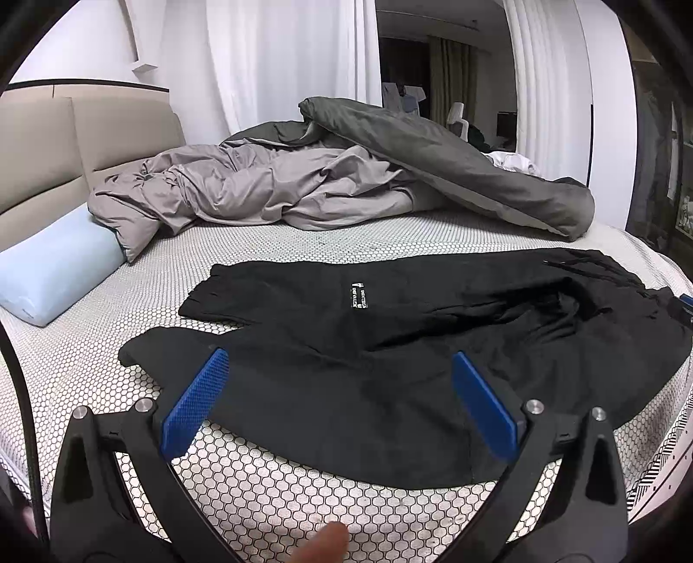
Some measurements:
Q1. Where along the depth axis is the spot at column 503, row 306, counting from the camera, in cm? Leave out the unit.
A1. 33.4

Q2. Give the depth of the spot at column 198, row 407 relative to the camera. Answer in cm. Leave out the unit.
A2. 7.9

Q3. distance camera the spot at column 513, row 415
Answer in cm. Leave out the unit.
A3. 6.3

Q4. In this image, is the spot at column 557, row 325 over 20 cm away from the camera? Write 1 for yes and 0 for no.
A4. 1

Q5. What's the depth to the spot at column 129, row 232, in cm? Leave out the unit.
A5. 55.1

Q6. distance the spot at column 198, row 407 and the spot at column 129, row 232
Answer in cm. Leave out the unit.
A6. 72.1

